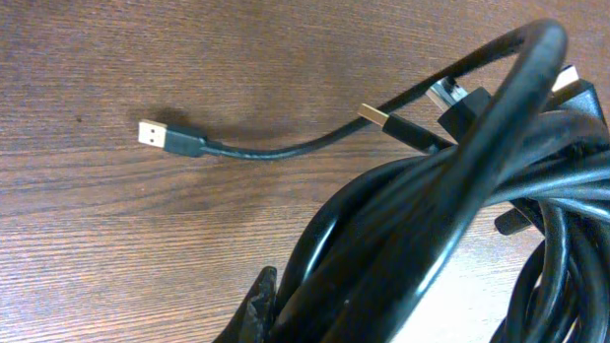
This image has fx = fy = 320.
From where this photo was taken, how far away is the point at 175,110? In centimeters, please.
17.3 centimeters
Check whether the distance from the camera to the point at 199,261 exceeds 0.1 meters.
yes
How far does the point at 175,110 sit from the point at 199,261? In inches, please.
3.4 inches
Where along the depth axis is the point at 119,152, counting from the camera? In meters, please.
0.165 meters
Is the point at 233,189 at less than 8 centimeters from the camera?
no
